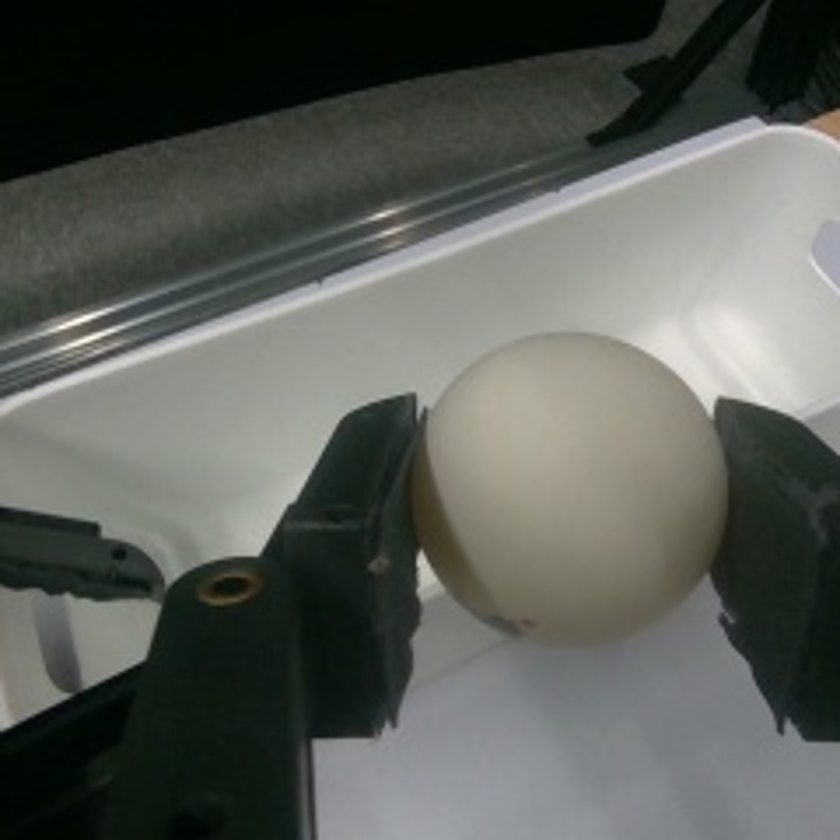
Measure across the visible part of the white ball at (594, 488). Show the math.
True size ≈ 3.7 cm
Edges: (414, 488), (726, 488)
Size in the image = 726 - 414 = 312 px
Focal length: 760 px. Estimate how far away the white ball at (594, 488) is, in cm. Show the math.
Depth = focal length * true size / size in the image = 760 * 3.7 / 312 = 9.0 cm
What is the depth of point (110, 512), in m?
0.238
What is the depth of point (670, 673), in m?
0.256
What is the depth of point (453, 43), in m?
1.212
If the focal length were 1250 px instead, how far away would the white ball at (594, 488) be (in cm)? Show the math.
Depth = focal length * true size / size in the image = 1250 * 3.7 / 312 = 14.8 cm
